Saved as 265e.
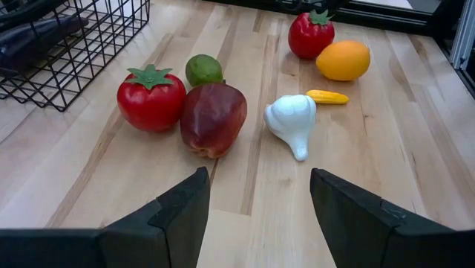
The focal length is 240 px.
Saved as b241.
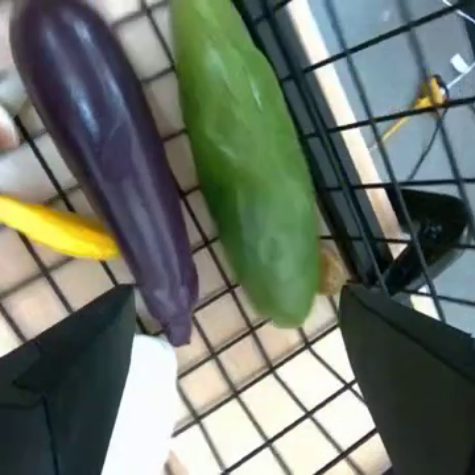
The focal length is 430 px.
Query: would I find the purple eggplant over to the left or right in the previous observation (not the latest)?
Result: Left.
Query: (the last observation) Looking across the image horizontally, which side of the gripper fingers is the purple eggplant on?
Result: Left.
